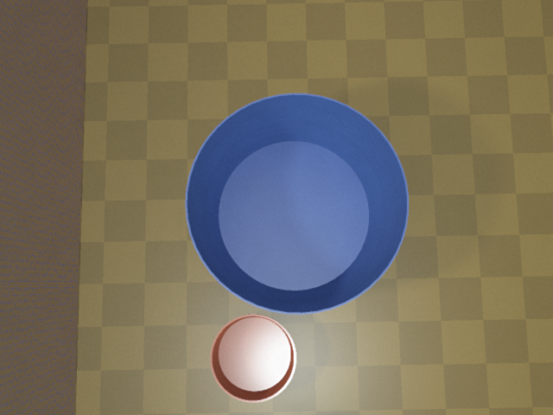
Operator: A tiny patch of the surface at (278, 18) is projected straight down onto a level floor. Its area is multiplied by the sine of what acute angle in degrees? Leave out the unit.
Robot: 90
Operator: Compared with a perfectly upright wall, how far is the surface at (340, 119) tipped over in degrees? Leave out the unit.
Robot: 7
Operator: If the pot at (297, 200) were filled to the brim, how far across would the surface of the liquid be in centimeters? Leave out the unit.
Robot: 19.3
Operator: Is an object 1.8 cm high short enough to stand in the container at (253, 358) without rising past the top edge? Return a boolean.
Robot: True
